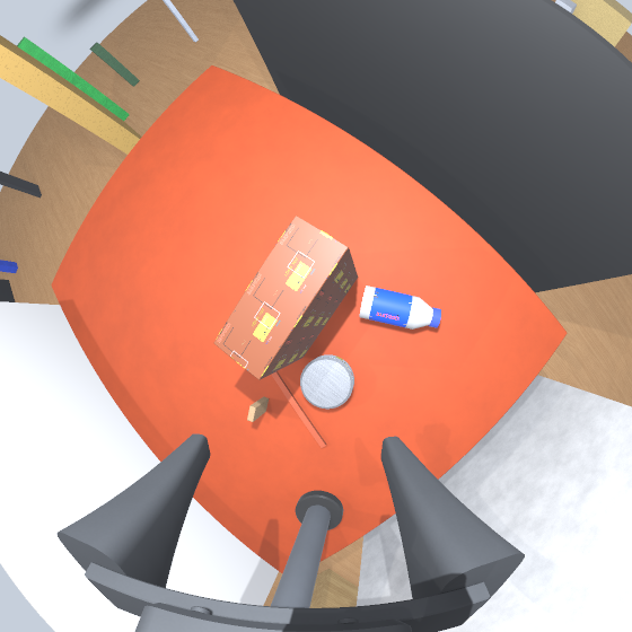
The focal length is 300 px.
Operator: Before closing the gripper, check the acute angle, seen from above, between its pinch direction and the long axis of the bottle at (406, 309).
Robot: 13°
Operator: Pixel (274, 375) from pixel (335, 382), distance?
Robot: 111mm
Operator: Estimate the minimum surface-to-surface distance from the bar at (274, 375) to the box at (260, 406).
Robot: 31mm
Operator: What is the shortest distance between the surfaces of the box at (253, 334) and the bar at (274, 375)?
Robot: 36mm
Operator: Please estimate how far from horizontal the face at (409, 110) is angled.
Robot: 90°
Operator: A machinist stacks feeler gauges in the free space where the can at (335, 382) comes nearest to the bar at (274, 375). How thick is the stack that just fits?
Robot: 26mm
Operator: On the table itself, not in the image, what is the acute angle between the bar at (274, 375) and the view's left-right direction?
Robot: 56°
